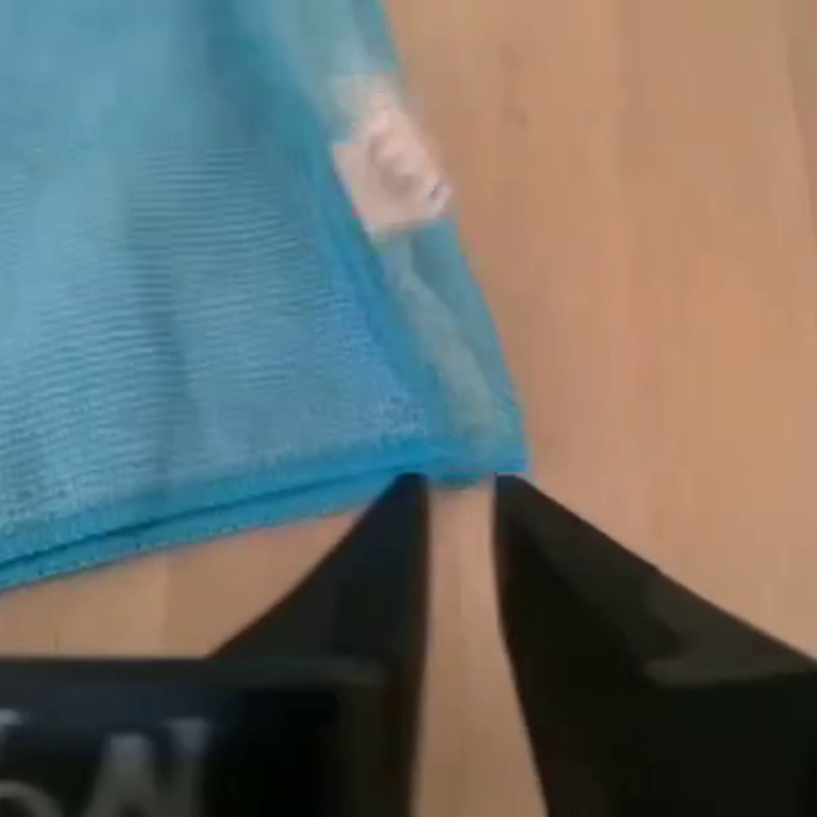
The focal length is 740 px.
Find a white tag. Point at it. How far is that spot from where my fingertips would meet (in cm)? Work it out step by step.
Where the fingertips would meet: pixel (459, 535), depth ≈ 10.9 cm
White tag: pixel (400, 171), depth ≈ 16.6 cm
Forward = object depth - fingertip depth = 16.6 - 10.9 = 5.7 cm
Right of the fingertips ≈ -0.8 cm
Down from the fingertips ≈ -7.2 cm
Distance = sqrt(forward^2 + right^2 + down^2) = sqrt(5.7^2 + (-0.8)^2 + (-7.2)^2) = 9.2 cm
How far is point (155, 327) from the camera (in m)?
0.149
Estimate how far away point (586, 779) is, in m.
0.072
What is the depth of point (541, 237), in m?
0.167
